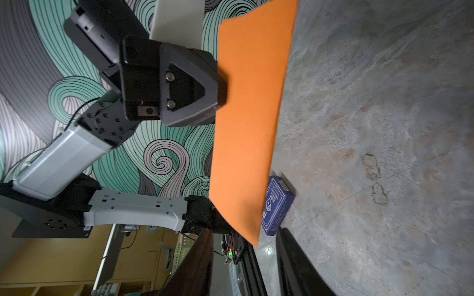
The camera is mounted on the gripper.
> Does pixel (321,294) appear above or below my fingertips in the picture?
below
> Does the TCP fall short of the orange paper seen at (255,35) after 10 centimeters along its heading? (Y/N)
N
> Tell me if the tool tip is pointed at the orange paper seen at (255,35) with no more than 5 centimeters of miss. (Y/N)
N
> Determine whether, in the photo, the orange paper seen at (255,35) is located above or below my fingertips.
above
